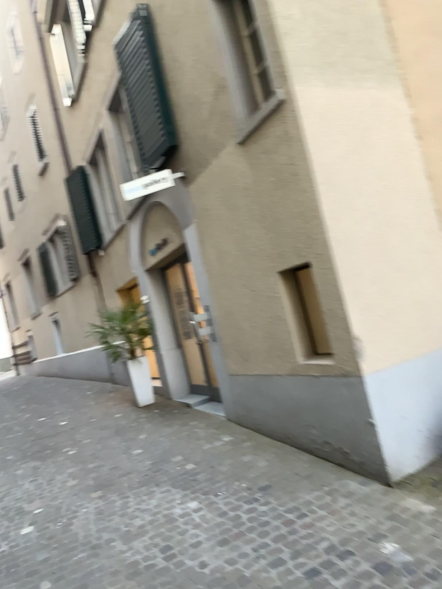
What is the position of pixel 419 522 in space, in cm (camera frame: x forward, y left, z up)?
(268, -107, -124)

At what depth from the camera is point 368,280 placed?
132 inches

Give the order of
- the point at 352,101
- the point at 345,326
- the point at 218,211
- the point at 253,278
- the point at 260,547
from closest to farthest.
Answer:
the point at 260,547 < the point at 345,326 < the point at 352,101 < the point at 253,278 < the point at 218,211

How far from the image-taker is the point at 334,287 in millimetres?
3309

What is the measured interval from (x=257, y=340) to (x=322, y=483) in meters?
1.42

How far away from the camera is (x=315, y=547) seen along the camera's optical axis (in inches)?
104

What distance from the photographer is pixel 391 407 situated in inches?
129

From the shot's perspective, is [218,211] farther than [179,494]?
Yes

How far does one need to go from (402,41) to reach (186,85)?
2.04m

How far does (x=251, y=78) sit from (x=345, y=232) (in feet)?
5.45

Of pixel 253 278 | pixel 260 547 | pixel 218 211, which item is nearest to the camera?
pixel 260 547

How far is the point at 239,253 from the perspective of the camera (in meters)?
4.48

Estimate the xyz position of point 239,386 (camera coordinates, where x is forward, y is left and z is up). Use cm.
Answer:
(496, -18, -94)

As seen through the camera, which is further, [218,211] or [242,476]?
[218,211]

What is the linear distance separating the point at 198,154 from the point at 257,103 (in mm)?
1054

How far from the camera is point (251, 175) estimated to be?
4.03 meters

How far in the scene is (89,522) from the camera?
3.52 m

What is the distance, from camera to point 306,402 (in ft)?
12.9

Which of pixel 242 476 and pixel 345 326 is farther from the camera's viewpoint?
pixel 242 476

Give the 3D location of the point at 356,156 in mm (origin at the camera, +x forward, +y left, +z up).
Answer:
(3492, -951, 961)

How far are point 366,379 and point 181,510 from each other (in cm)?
154

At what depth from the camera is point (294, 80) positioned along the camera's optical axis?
3.35 m

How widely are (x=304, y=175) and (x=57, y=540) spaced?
298 cm
